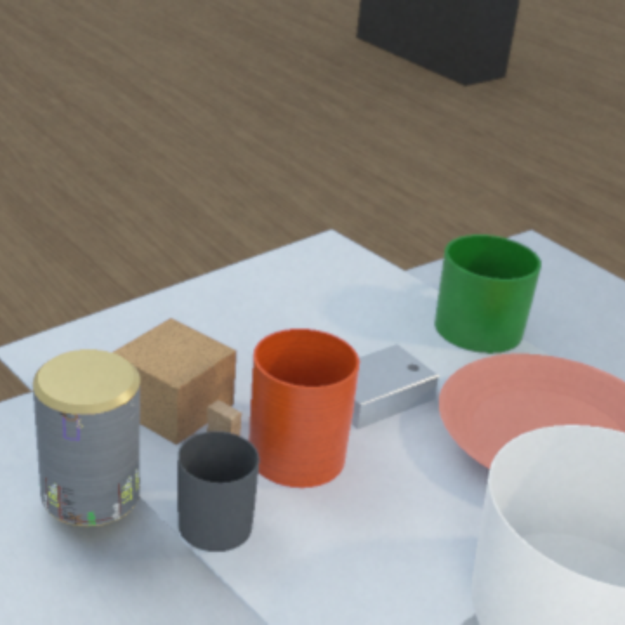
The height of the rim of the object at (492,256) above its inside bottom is 7.3 centimetres.
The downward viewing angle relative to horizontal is 32 deg.
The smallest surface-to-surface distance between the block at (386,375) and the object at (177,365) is 7.4 centimetres.
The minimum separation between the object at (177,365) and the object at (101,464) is 4.9 centimetres.
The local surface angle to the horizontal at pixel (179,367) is 0 deg.
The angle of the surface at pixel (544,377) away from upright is 56 deg.
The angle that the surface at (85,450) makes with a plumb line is 0 deg.
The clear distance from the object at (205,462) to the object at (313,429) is 3.6 centimetres.
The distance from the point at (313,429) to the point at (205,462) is 8.2 centimetres.
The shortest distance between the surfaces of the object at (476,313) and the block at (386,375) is 7.1 centimetres.
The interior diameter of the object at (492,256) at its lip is 8.0 centimetres.
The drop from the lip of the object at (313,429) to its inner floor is 9.1 centimetres.
